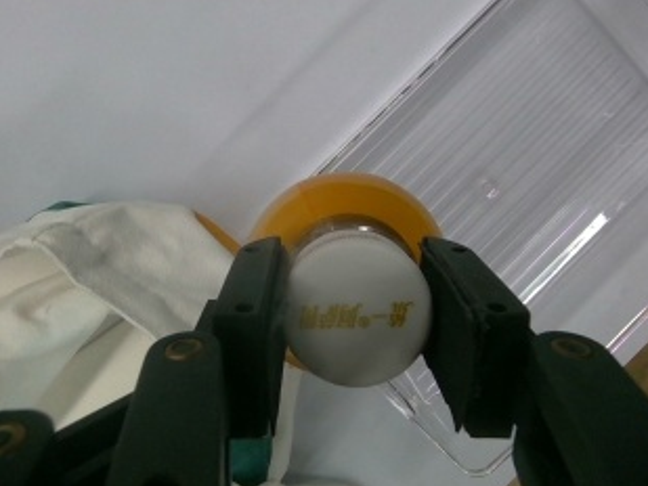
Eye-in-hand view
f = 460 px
Query: For the spot at pixel [193, 95] and the white cap @ [357, 308], whose distance to the camera is larger? Reply in plain English.
Result: It's the spot at pixel [193, 95].
Query: The spot at pixel [374, 269] is how far from the camera? Reply in plain English.
Result: That's 9.0 cm.
Query: Need to know if the spot at pixel [313, 164] is further from the camera than the spot at pixel [80, 273].
Result: Yes.
